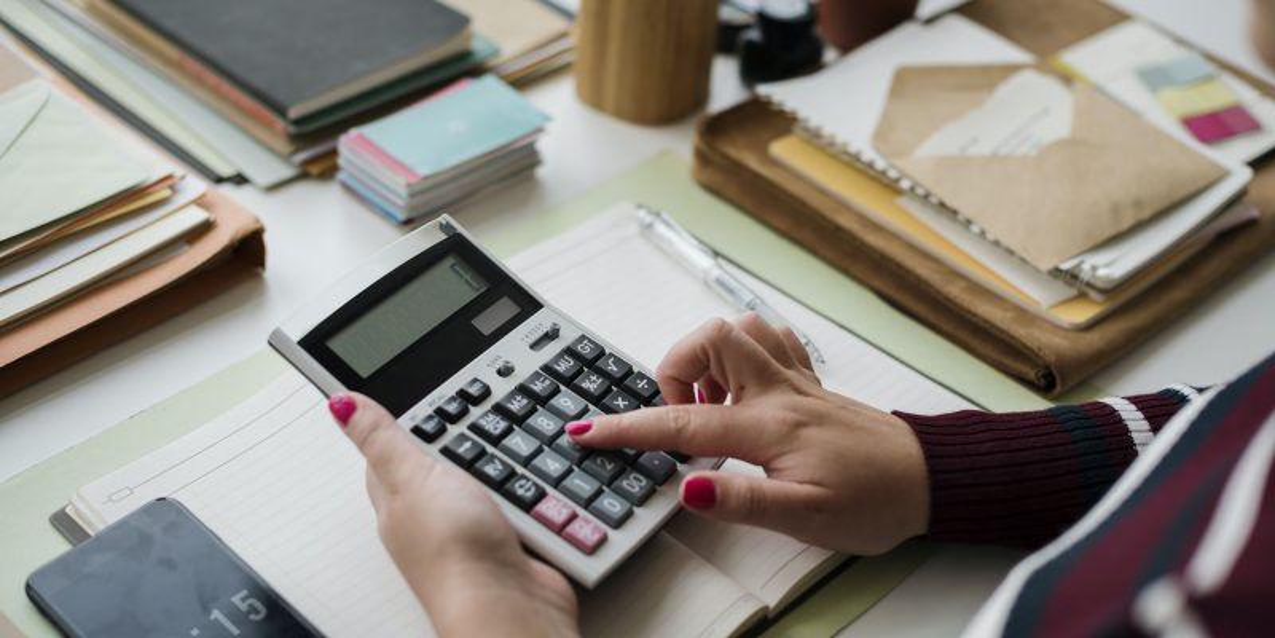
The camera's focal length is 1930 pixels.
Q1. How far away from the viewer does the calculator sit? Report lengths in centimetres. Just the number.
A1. 78

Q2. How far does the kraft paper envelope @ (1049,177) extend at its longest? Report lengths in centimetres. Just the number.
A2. 17

